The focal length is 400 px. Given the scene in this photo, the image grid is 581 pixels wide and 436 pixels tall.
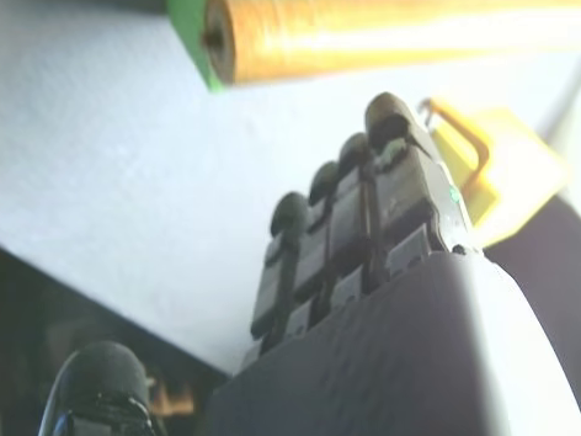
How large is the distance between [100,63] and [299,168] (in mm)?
179

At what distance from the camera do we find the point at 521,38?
21.3 cm

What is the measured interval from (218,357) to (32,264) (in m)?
0.38

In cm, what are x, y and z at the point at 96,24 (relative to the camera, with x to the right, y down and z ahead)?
(-9.1, -9.1, 20.3)

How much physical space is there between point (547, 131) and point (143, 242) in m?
0.53

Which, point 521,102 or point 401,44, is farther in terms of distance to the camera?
point 521,102

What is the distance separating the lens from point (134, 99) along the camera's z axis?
24.0cm

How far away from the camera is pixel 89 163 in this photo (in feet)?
0.84

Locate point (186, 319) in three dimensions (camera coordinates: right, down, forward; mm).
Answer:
(-124, 121, 473)

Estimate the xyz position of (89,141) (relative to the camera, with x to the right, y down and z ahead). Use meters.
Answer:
(-0.117, -0.044, 0.244)

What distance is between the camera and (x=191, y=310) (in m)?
0.46

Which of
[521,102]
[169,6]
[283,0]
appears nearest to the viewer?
[283,0]

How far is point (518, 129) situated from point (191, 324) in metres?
0.42

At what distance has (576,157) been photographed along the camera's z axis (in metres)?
0.53

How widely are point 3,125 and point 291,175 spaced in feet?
0.68

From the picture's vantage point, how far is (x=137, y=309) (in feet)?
1.35

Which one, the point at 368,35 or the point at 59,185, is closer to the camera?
the point at 368,35

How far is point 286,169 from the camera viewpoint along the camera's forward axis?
351mm

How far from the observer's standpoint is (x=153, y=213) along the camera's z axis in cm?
31.4

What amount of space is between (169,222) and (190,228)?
0.02m

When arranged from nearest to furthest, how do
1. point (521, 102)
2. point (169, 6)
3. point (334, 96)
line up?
1. point (169, 6)
2. point (334, 96)
3. point (521, 102)

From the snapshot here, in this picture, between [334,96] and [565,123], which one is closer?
[334,96]

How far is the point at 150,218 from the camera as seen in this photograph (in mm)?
318
